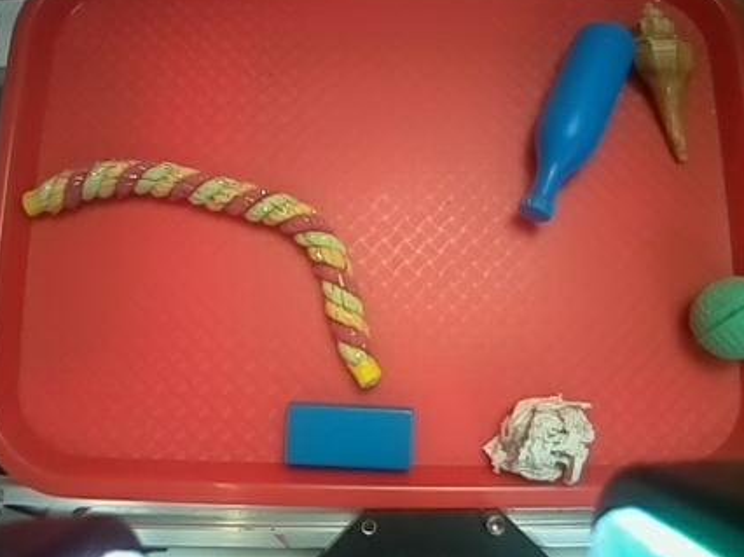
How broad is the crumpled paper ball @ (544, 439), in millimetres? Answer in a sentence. The crumpled paper ball @ (544, 439) is approximately 43 mm in width.
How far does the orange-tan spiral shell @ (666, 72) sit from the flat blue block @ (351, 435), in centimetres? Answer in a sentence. The flat blue block @ (351, 435) and the orange-tan spiral shell @ (666, 72) are 25.0 cm apart.
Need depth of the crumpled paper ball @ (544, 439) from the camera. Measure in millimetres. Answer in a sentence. The distance from the camera to the crumpled paper ball @ (544, 439) is 264 mm.
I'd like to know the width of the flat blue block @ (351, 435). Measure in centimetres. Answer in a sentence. A grasp on the flat blue block @ (351, 435) requires a jaw opening of about 3.0 cm.
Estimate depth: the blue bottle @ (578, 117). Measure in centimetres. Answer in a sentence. Seen from the camera, the blue bottle @ (578, 117) lies at a depth of 28.6 cm.
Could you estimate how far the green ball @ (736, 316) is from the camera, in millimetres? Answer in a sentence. The camera sees the green ball @ (736, 316) at a depth of 267 mm.
